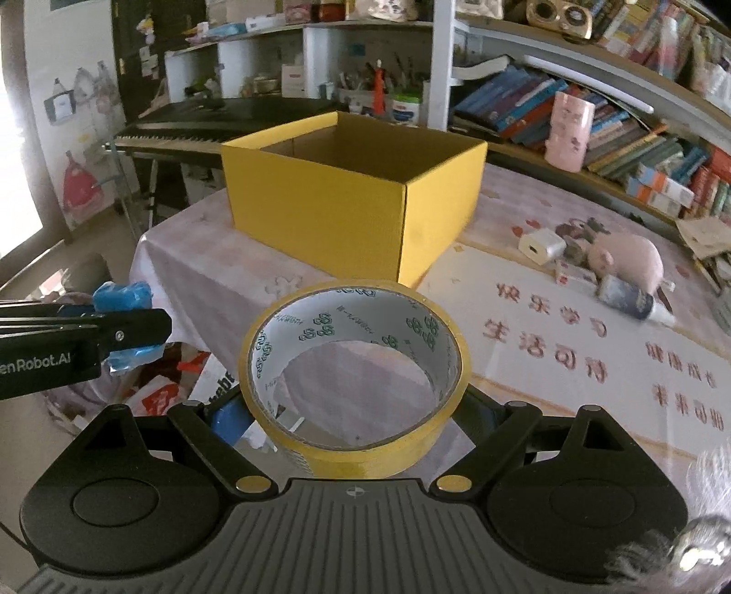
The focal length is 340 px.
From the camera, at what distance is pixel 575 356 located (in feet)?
0.886

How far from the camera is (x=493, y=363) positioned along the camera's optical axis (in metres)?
0.268

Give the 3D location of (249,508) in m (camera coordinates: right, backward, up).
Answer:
(-0.018, -0.048, -0.035)

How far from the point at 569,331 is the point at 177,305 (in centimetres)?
52.2

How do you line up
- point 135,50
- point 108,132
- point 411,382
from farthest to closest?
point 108,132 > point 135,50 > point 411,382

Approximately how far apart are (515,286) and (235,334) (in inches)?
12.70

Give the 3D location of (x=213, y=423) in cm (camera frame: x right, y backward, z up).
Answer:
(-4.3, -9.3, -3.6)

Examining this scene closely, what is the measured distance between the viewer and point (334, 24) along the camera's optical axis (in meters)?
0.683

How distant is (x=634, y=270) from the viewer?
12.06 inches

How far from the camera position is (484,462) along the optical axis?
0.061 m

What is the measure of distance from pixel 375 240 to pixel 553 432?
23.0 cm

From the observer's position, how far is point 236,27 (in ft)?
2.709

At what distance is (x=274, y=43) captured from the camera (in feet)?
3.317

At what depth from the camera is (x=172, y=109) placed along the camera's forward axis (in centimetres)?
104.3

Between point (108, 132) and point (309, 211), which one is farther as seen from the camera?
point (108, 132)

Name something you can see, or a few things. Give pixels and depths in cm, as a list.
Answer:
- white charger [542,246]: 36.4 cm
- table [548,365]: 26.4 cm
- yellow tape roll [354,370]: 28.9 cm
- open yellow cardboard box [361,201]: 26.9 cm

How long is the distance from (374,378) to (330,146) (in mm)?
380

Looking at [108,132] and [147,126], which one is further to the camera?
[108,132]
